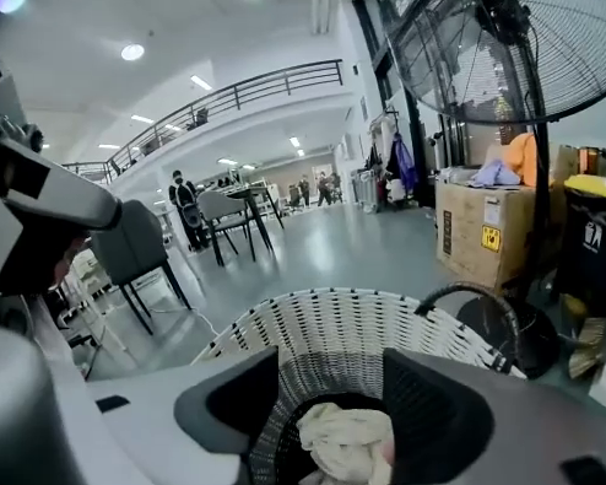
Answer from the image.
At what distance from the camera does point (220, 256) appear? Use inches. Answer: 86.9 in.
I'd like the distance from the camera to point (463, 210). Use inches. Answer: 27.6 in.
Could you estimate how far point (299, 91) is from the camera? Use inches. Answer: 163.9 in.
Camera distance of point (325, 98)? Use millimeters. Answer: 4097 mm.
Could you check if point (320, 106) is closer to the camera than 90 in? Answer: No.
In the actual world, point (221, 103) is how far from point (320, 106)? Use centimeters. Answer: 271.5 cm.
